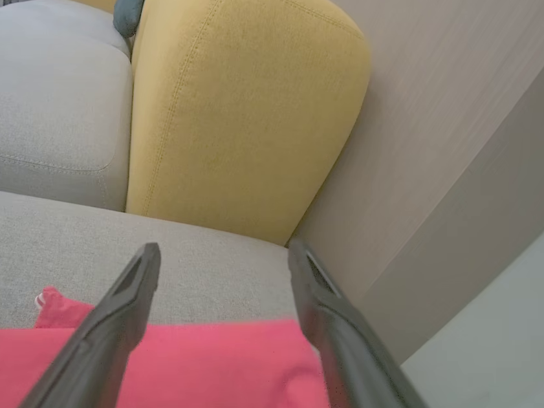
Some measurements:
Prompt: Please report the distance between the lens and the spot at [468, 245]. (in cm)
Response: 49 cm.

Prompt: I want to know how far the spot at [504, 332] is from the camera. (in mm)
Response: 546 mm.

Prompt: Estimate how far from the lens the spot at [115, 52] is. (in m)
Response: 1.18 m.

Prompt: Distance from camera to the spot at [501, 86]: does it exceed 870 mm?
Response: No.

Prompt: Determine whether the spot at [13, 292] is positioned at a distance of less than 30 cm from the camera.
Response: Yes.

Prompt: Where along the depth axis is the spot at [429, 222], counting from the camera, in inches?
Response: 17 in.

